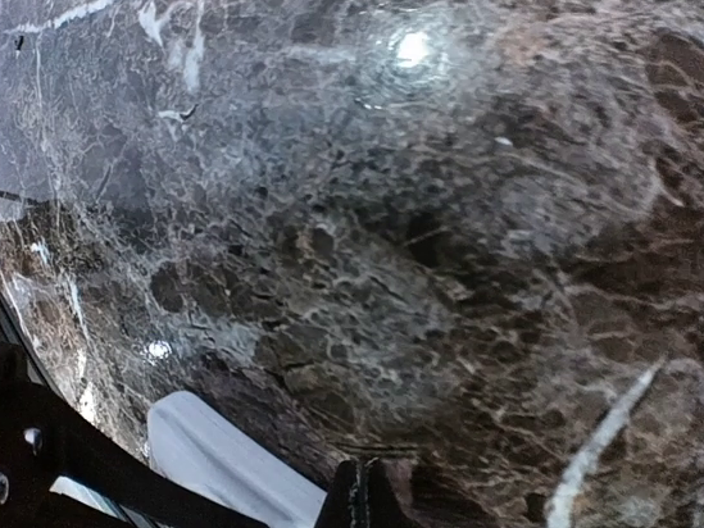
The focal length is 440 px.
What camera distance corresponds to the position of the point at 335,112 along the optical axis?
0.084 m

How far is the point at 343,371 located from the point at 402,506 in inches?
1.49

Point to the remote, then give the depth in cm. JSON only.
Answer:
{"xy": [218, 458], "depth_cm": 11.0}

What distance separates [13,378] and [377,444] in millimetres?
99

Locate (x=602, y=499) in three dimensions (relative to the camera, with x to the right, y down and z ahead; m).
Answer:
(0.050, 0.047, 0.069)

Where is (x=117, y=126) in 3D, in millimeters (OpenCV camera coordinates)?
(-78, -45, 127)

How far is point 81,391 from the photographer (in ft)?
0.620

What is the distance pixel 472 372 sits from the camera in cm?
8.0

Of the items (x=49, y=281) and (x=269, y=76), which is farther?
(x=49, y=281)

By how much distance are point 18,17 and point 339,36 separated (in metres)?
0.237

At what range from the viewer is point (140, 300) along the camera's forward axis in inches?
5.33

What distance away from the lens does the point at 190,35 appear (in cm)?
10.2

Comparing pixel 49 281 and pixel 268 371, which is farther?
pixel 49 281

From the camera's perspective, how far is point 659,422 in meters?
0.062

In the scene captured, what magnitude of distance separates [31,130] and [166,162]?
0.424 feet

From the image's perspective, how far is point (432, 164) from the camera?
0.250 ft

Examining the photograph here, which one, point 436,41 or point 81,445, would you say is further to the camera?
point 81,445

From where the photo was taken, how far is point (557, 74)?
62 millimetres
